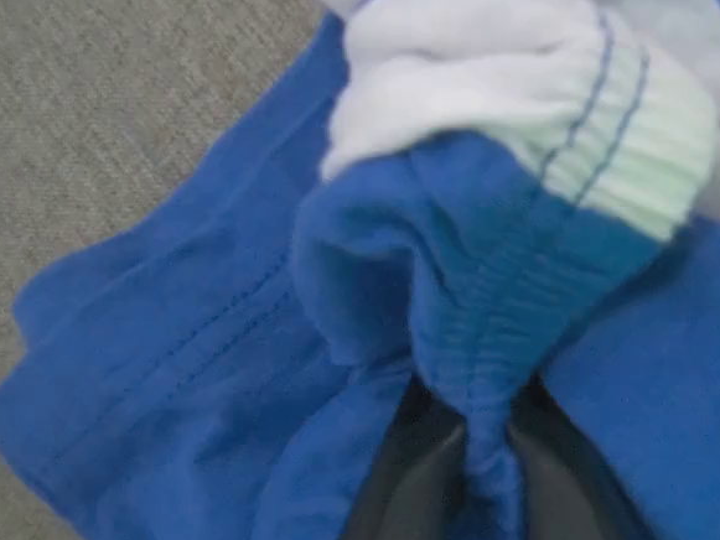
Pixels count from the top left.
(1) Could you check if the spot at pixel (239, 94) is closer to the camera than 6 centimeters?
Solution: No.
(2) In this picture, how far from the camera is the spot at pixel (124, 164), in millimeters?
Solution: That's 123 millimeters.
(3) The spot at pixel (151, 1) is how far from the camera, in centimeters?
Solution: I'd say 11.8 centimeters.
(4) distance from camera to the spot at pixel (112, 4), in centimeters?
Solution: It's 12.1 centimeters away.
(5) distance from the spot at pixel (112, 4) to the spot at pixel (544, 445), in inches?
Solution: 4.3 inches
